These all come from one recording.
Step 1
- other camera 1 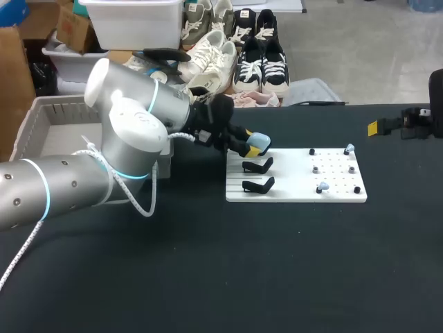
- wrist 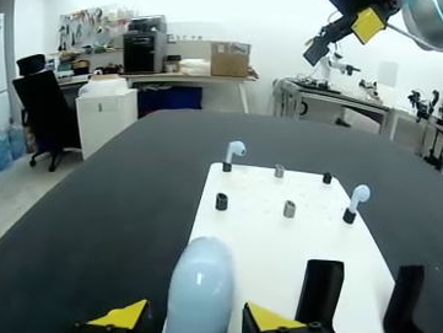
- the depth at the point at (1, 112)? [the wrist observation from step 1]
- approximately 2268 mm
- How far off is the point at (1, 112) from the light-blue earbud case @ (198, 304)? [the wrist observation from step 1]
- approximately 3512 mm
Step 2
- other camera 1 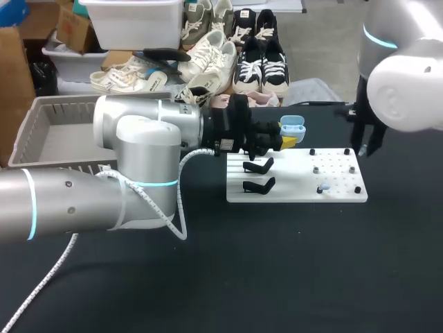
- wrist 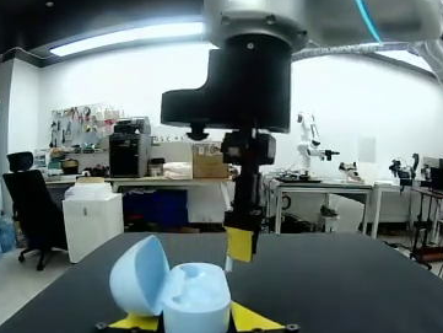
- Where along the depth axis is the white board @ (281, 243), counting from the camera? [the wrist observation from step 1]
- approximately 186 mm
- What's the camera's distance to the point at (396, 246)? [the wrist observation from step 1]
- approximately 200 mm
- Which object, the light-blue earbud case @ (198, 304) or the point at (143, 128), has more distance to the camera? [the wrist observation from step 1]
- the point at (143, 128)
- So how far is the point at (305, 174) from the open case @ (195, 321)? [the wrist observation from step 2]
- approximately 2416 mm
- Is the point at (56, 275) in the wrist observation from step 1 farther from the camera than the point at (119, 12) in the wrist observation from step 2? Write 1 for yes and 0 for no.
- 0
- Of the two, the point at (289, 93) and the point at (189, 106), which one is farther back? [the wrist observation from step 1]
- the point at (189, 106)
